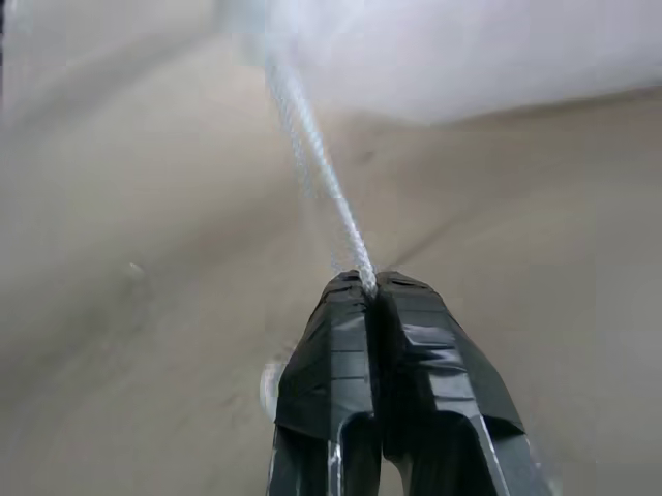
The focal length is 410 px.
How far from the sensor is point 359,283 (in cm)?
8.7

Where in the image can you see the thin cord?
(325, 165)

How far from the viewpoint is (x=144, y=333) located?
15.5 centimetres

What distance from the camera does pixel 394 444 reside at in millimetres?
66

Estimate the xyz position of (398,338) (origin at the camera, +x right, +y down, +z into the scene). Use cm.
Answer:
(1.2, 1.5, 6.7)

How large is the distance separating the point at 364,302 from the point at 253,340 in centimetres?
7.4

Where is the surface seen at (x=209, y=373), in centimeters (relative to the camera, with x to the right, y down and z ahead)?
(-3.9, 4.3, 13.7)

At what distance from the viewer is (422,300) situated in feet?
0.24

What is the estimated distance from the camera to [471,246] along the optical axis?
14.4 centimetres

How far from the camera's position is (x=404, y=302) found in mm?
73

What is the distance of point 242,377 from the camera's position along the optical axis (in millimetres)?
133

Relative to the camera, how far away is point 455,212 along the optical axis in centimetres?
15.4
